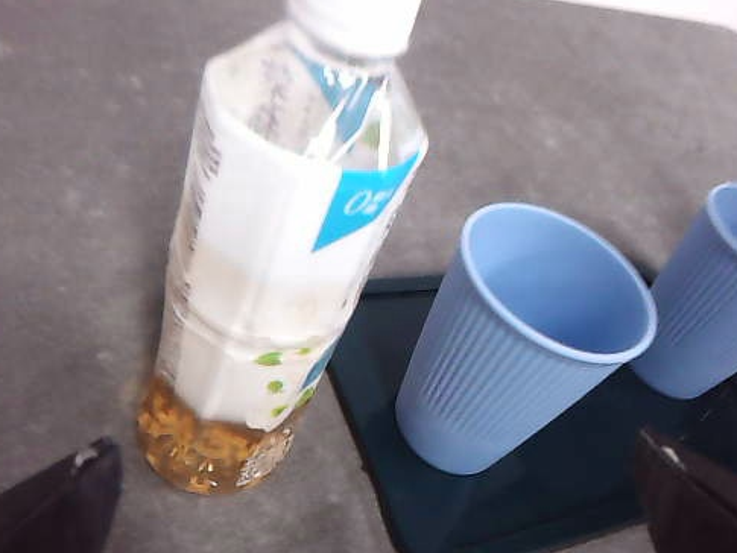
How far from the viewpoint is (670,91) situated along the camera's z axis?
73.4 centimetres

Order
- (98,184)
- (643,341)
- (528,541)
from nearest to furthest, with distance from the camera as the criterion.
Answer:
(643,341)
(528,541)
(98,184)

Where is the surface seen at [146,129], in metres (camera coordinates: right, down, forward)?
(-0.132, -0.087, 0.417)

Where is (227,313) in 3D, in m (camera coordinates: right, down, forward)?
(-0.041, 0.011, 0.199)

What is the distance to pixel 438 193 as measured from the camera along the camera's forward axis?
0.473 m

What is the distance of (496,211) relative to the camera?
28.2 centimetres

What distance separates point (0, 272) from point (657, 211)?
0.466m

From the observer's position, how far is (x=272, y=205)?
0.557 ft

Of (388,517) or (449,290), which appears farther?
(388,517)

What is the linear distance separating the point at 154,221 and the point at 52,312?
0.256 feet

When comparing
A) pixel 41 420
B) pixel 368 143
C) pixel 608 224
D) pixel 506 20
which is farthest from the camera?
pixel 506 20

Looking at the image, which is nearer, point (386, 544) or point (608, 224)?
point (386, 544)

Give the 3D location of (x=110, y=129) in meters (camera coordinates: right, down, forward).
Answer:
(-0.150, -0.085, 0.407)

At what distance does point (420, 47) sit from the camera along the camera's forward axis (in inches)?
24.14

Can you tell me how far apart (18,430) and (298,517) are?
4.52 inches

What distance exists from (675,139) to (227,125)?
0.599 m

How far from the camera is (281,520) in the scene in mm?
281

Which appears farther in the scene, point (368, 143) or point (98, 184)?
point (98, 184)

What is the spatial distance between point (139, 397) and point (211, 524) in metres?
0.064

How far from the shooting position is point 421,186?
47.3 cm

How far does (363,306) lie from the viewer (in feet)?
1.217

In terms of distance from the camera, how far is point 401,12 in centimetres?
16.1

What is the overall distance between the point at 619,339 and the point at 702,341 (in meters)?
0.123
